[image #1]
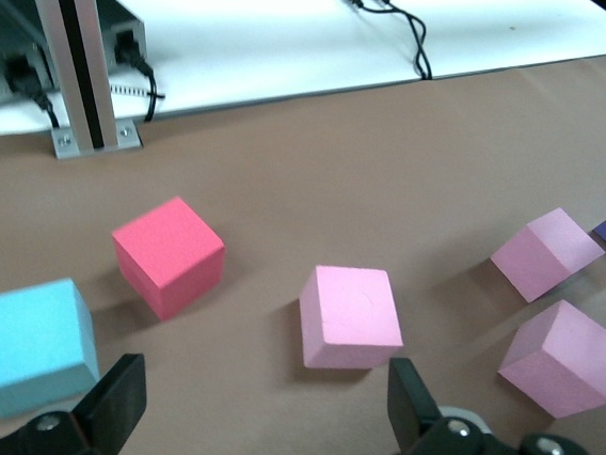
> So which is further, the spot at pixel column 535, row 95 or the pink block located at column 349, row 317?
The spot at pixel column 535, row 95.
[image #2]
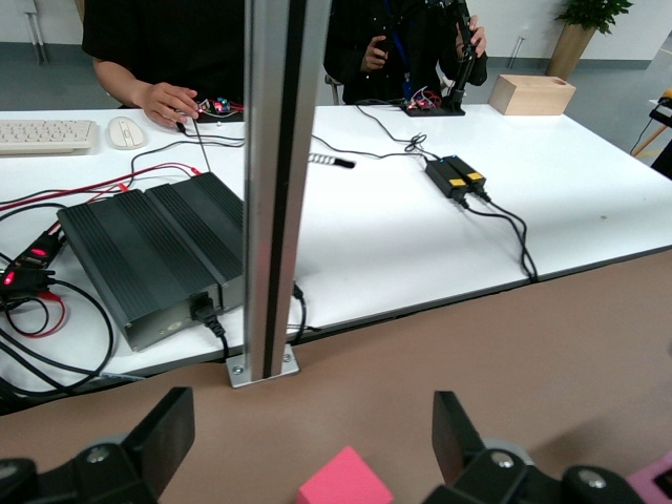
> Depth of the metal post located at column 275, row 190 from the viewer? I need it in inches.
11.8 inches.
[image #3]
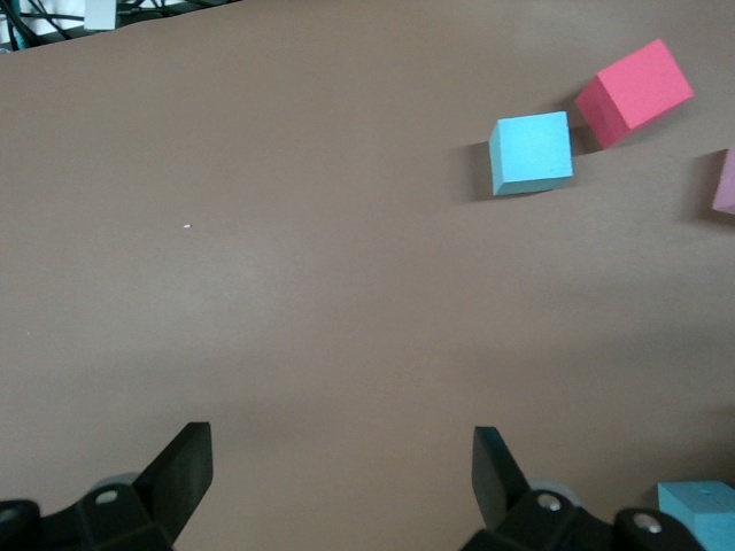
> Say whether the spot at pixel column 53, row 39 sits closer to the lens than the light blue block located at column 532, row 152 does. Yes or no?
No.
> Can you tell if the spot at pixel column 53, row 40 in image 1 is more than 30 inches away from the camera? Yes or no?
No.
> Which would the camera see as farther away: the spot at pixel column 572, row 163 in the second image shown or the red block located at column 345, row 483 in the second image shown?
The spot at pixel column 572, row 163 in the second image shown.
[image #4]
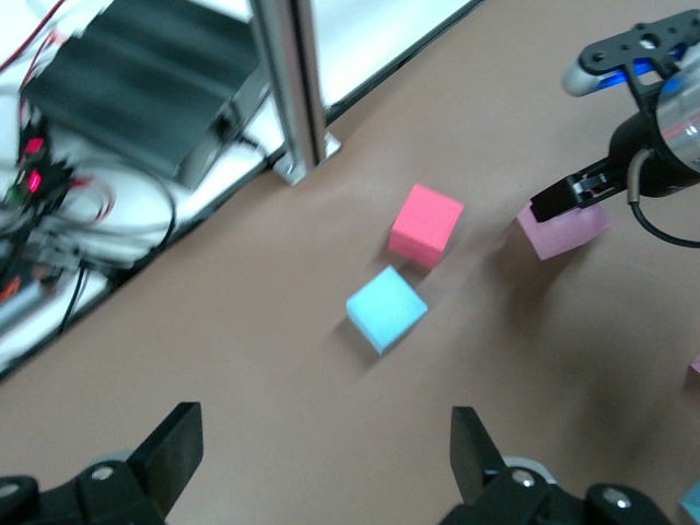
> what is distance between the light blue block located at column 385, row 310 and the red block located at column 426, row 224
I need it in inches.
4.1 inches.
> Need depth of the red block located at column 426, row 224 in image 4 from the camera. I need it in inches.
18.0 inches.
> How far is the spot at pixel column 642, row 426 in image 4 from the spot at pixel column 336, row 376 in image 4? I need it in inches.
13.1 inches.
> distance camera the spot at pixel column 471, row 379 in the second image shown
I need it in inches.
20.9 inches.
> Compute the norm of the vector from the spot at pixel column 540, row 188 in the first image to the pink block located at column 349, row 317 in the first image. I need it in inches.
15.0 inches.
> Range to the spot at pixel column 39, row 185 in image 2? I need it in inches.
27.1 inches.
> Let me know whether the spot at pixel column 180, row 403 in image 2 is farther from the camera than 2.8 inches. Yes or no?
Yes.
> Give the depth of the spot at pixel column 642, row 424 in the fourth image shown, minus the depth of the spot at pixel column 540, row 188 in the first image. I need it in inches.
-3.7 inches.
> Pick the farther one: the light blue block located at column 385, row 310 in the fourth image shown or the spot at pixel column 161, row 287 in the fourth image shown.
The spot at pixel column 161, row 287 in the fourth image shown.
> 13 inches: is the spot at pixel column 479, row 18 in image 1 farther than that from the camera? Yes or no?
Yes.
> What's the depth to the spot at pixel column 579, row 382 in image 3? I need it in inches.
17.8 inches.
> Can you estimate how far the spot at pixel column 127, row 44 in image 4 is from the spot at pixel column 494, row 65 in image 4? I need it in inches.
19.6 inches.
